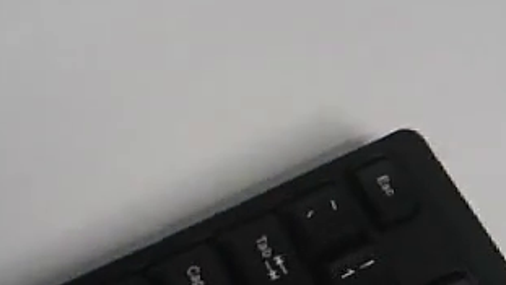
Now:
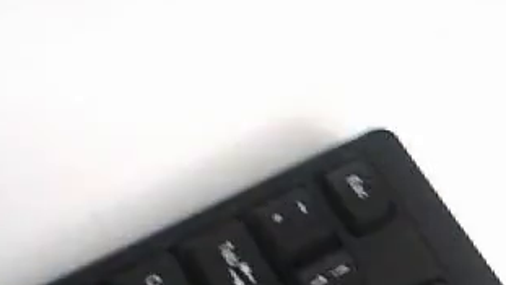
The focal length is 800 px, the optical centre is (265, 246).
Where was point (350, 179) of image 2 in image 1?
[379, 179]
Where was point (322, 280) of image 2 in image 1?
[350, 273]
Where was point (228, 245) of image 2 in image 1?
[264, 239]
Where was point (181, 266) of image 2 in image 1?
[220, 257]
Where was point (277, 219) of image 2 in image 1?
[309, 214]
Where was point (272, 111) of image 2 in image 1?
[299, 105]
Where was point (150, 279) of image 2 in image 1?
[190, 269]
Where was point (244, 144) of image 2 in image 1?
[273, 137]
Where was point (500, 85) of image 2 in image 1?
out of view
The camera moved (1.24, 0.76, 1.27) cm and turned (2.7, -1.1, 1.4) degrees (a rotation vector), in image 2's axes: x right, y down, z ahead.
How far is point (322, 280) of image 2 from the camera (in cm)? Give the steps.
Match in image 1: (350, 273)
Lens distortion: small
Corrected for the turn = (350, 273) rotated by (-2.7, 1.1, -1.4) degrees = (367, 309)
Shift in x = 367 − 322 = 45 px
Pixels from centre = 367 − 265 = 102 px
Depth = (focal length × move right − pixels from centre × move ahead) ÷ shift = (800 × 1.24 − 102 × 1.27) ÷ 45 = (992 − 129.54) ÷ 45 = 862.46 ÷ 45 = 19.2 cm
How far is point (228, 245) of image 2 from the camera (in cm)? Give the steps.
Match in image 1: (264, 239)
Lens distortion: small
Corrected for the turn = (264, 239) rotated by (-2.7, 1.1, -1.4) degrees = (280, 277)
Shift in x = 280 − 228 = 52 px
Pixels from centre = 280 − 265 = 15 px
Depth = (focal length × move right − pixels from centre × move ahead) ÷ shift = (800 × 1.24 − 15 × 1.27) ÷ 52 = (992 − 19.05) ÷ 52 = 972.95 ÷ 52 = 18.7 cm
